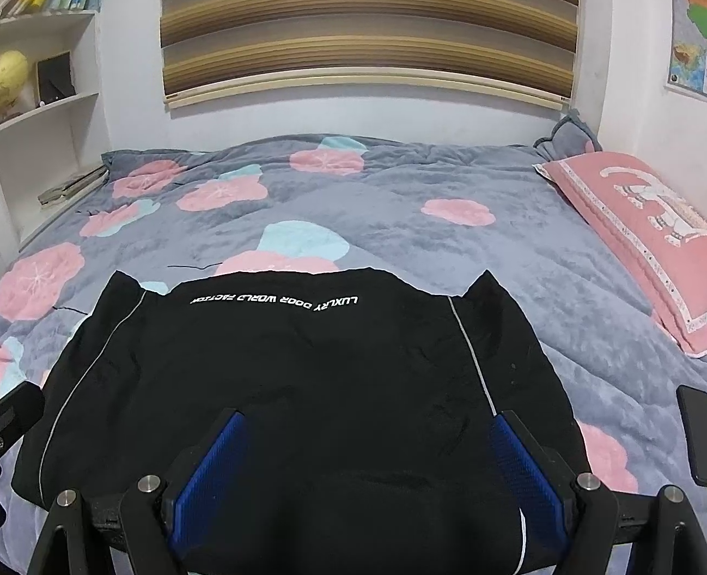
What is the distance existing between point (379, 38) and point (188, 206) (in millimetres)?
751

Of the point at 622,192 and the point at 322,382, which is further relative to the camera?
the point at 622,192

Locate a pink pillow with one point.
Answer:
(662, 243)

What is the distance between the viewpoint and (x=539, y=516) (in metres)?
0.060

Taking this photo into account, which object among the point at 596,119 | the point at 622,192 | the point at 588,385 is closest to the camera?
the point at 588,385

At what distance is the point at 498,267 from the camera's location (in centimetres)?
52.4

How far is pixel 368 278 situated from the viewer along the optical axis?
1.146ft

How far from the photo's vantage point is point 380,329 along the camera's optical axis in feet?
0.964

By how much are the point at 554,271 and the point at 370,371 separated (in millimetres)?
433

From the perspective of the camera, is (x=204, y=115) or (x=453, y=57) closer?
(x=453, y=57)

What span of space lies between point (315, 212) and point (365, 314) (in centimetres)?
43.0

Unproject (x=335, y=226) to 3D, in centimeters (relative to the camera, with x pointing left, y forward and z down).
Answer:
(3.5, 64.1, -11.8)

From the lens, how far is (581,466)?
7.25 inches

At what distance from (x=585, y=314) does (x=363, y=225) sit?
426mm

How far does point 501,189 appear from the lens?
799mm

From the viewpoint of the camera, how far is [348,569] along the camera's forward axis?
15.4 cm

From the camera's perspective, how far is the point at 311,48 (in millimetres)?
847

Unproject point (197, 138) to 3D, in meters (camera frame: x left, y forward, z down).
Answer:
(0.563, 1.033, -0.551)
